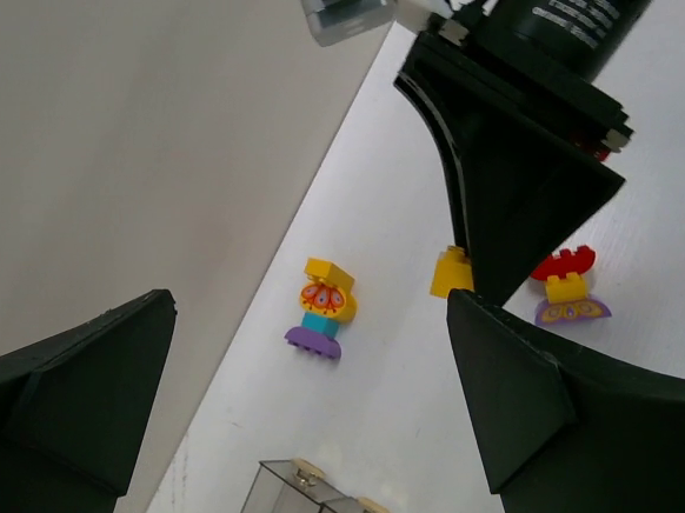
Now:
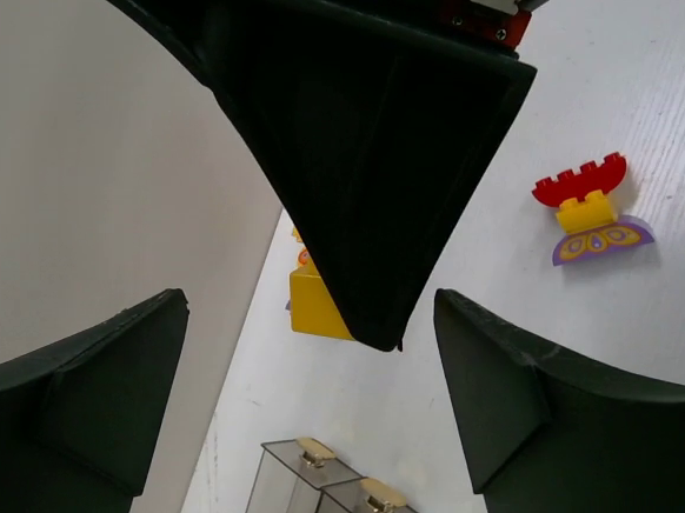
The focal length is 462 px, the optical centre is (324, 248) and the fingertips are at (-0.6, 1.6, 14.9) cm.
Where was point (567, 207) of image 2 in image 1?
[553, 282]
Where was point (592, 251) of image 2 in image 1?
[566, 318]
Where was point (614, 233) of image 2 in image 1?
[584, 306]
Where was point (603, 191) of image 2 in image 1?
[577, 273]
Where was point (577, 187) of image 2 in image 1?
[557, 268]
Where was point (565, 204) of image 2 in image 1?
[550, 279]
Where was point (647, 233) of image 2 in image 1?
[607, 309]
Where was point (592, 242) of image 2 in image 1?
[567, 311]
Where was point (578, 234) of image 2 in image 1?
[557, 304]
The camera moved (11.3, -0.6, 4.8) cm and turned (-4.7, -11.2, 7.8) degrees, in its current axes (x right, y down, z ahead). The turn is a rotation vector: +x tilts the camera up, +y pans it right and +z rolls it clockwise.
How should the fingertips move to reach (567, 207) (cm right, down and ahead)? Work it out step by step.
Same point in image 1: (553, 282)
Lens distortion: small
Without the rotation = (553, 282) rotated by (4.7, 11.2, -7.8) degrees = (679, 204)
Parallax in x = 679 - 567 = 112 px
Pixels from centre = 679 - 324 = 355 px
Depth = (focal length * move right - pixels from centre * move ahead) / parallax = (462 * 11.3 - 355 * 4.8) / 112 = (5220.6 - 1704) / 112 = 3516.6 / 112 = 31.4 cm
Right of the camera ~ 16.7 cm
Down from the camera ~ -2.8 cm
From the fingertips = (right, down, depth) - fingertips = (16.7, -2.8, 31.4) - (-0.6, 1.6, 14.9) = (17.3, -4.4, 16.5) cm
If I closed now, would that point be between the fingertips? no
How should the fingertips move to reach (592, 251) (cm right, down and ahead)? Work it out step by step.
Same point in image 1: (566, 318)
Lens distortion: small
Without the rotation = (566, 318) rotated by (4.7, 11.2, -7.8) degrees = (700, 242)
Parallax in x = 700 - 592 = 108 px
Pixels from centre = 700 - 324 = 376 px
Depth = (focal length * move right - pixels from centre * move ahead) / parallax = (462 * 11.3 - 376 * 4.8) / 108 = (5220.6 - 1804.8) / 108 = 3415.8 / 108 = 31.6 cm
Right of the camera ~ 18.5 cm
Down from the camera ~ 0.2 cm
From the fingertips = (right, down, depth) - fingertips = (18.5, 0.2, 31.6) - (-0.6, 1.6, 14.9) = (19.1, -1.4, 16.7) cm
If I closed now, would that point be between the fingertips? no
